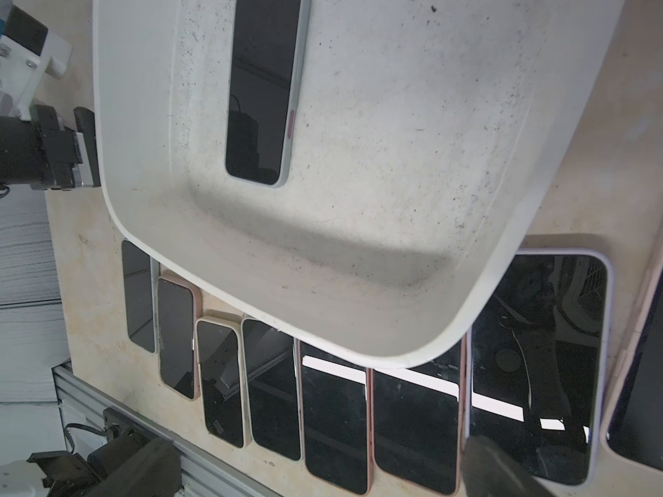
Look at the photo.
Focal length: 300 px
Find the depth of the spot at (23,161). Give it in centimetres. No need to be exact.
27 cm

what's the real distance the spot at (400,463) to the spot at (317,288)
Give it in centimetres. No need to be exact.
16 cm

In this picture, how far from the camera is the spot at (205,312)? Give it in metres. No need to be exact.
0.37 m

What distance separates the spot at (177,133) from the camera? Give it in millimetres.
321 mm

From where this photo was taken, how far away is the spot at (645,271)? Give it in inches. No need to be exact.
7 in

